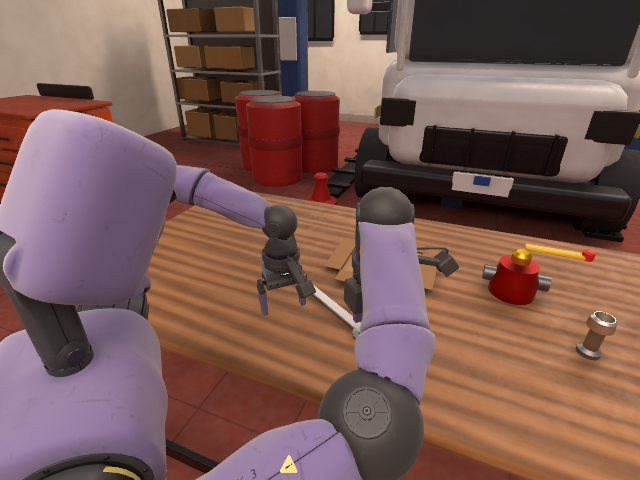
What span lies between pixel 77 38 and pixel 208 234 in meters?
5.29

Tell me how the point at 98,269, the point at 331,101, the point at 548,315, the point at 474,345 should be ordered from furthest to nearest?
the point at 331,101, the point at 548,315, the point at 474,345, the point at 98,269

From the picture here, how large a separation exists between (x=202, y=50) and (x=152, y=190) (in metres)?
5.71

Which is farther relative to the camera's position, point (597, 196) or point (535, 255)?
point (597, 196)

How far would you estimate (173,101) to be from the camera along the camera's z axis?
6537 mm

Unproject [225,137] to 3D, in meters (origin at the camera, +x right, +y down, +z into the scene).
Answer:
(-1.446, -1.569, 5.566)

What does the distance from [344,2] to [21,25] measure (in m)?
4.76

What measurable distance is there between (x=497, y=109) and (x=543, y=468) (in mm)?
2642

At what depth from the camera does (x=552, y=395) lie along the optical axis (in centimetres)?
67.3

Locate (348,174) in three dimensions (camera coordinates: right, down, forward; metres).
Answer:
(0.329, -0.757, 4.201)

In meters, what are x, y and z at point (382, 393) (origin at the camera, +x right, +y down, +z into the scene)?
(0.045, 0.111, 0.264)

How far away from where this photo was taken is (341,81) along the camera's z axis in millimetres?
6999

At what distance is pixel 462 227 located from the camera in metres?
1.27

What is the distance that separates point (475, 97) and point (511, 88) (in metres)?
0.24

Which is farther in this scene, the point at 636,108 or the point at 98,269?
the point at 636,108

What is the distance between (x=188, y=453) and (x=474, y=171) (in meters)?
2.78

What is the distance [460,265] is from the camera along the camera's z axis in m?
1.06

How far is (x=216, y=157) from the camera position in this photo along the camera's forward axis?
500.1 cm

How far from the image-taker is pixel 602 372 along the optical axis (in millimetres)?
720

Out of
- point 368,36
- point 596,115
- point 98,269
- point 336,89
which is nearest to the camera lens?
point 98,269

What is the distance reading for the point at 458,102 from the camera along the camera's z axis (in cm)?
273.3

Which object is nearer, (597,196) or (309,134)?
(597,196)

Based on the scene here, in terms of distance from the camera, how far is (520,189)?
278.6cm
